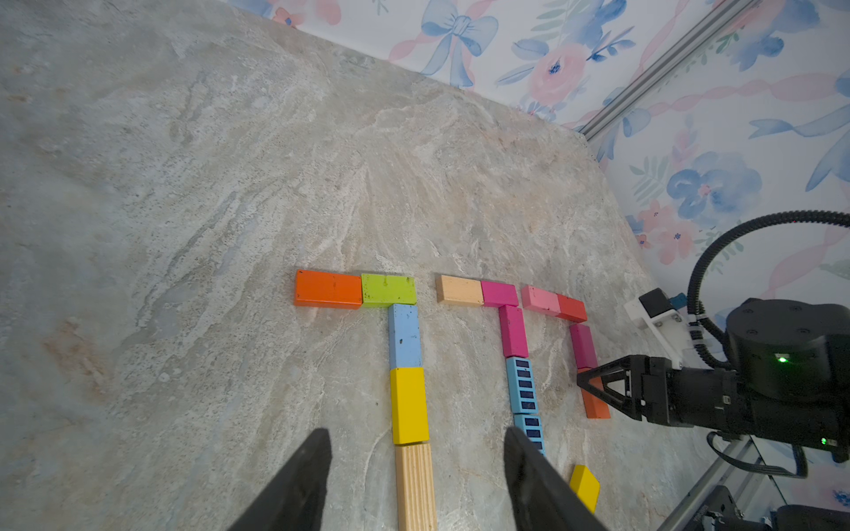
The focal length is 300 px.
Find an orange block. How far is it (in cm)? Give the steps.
Position in the image: (326, 290)
Edges: (295, 287), (361, 291)
Size in pixels = sqrt((361 - 295)^2 + (291 - 287)^2) = 66 px
True size: about 6.0 cm
Depth = focal length * true size / size in pixels = 300 * 6.0 / 66 = 27.3 cm
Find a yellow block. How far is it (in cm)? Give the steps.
Position in the image: (405, 377)
Edges: (391, 406), (426, 404)
Size in pixels = sqrt((426 - 391)^2 + (406 - 404)^2) = 35 px
True size: about 3.3 cm
Depth = focal length * true size / size in pixels = 300 * 3.3 / 35 = 28.3 cm
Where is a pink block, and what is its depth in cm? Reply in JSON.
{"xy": [515, 344], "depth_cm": 36.7}
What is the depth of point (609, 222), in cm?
66.1
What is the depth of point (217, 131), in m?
0.306
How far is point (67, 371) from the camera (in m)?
0.194
